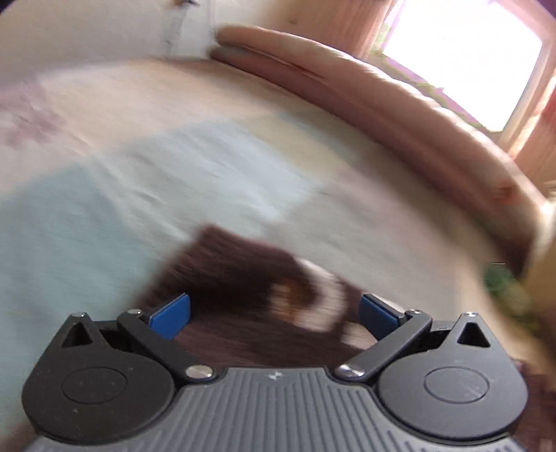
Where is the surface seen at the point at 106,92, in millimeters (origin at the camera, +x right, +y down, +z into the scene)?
(-281, -233, 316)

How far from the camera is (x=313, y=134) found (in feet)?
1.639

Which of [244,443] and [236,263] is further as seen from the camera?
[236,263]

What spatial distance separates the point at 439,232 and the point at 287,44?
631 mm

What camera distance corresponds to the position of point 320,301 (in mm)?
184

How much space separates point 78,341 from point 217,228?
147 mm

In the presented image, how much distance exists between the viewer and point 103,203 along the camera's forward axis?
0.175 m

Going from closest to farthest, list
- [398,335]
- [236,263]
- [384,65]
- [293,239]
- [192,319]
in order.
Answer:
1. [398,335]
2. [192,319]
3. [236,263]
4. [293,239]
5. [384,65]

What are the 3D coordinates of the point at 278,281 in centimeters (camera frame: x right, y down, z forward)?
(0.2, 3.4, 18.1)

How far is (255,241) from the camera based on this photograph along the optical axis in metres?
0.217

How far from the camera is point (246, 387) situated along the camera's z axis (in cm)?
5.4

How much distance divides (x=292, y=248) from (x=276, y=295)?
6.4 cm

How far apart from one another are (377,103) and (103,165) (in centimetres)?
61.5

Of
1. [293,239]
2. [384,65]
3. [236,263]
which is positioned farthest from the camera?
[384,65]

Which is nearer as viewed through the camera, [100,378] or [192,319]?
[100,378]

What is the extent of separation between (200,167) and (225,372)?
0.778ft

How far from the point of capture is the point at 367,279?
9.51 inches

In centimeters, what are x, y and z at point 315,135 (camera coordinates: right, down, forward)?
(8.0, -19.9, 49.8)

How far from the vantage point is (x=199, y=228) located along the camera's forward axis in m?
0.200

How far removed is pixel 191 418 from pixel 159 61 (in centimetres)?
78.7

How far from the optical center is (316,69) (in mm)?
596

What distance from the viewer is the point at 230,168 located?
283 millimetres
